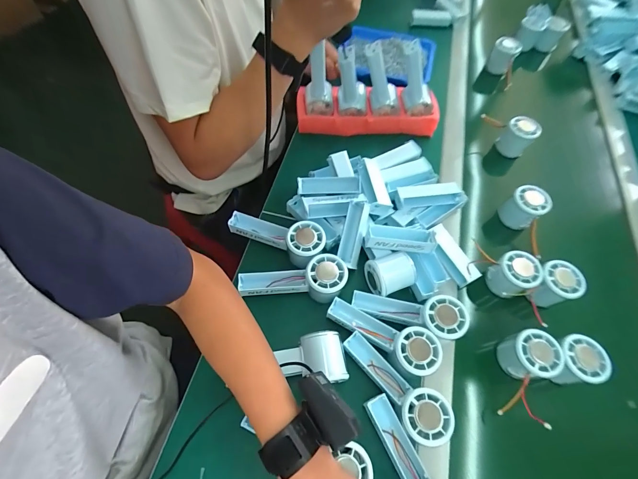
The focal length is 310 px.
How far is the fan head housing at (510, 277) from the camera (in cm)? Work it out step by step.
Edge pixels: (484, 275), (543, 275)
Real size: about 9.0 cm
Apparent size = 543 - 484 = 59 px
Depth = focal length * real size / apparent size = 310 * 9.0 / 59 = 47.3 cm
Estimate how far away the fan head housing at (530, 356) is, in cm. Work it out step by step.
Edge pixels: (496, 353), (563, 354)
Real size: about 9.1 cm
Apparent size = sqrt((563 - 496)^2 + (354 - 353)^2) = 67 px
Depth = focal length * real size / apparent size = 310 * 9.1 / 67 = 42.1 cm
